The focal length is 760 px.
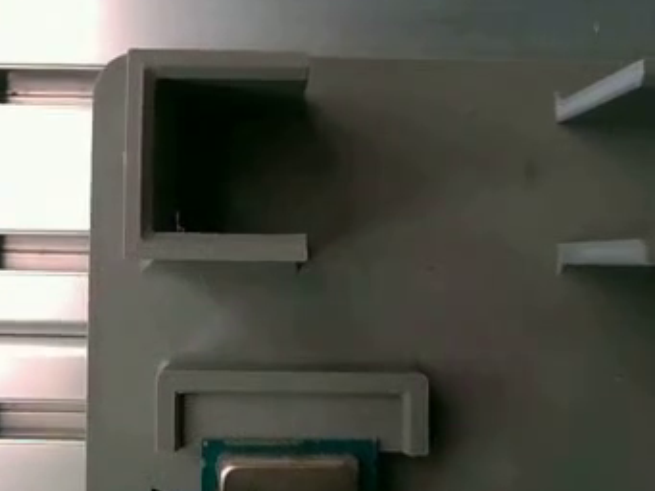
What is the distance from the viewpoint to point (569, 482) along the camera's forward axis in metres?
0.181

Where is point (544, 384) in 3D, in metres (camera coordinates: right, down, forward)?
(0.049, 0.032, 0.180)

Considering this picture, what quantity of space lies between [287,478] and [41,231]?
0.081 meters

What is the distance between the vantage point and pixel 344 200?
17.6 cm

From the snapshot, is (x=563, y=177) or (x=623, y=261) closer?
(x=623, y=261)

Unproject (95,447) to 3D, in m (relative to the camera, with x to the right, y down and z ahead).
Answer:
(-0.053, 0.046, 0.170)

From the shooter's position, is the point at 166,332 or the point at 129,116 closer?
the point at 129,116

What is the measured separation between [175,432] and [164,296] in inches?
1.21

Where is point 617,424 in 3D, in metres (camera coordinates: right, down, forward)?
(0.066, 0.041, 0.182)

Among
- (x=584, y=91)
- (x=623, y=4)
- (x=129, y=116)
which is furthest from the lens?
(x=623, y=4)

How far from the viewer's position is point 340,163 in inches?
6.92

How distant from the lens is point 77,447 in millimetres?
176

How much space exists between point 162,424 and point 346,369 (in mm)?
44

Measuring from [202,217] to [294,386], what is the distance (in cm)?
4.3

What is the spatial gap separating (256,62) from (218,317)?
62 millimetres

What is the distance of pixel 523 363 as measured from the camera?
0.180 m

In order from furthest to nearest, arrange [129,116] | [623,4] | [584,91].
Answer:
[623,4]
[584,91]
[129,116]

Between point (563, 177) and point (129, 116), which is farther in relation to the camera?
point (563, 177)

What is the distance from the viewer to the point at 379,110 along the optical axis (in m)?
0.177

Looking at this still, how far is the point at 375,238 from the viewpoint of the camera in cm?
17.6

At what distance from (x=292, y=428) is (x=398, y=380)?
2.5 cm

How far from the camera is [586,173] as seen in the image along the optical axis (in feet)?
0.595

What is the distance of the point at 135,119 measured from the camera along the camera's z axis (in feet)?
0.438
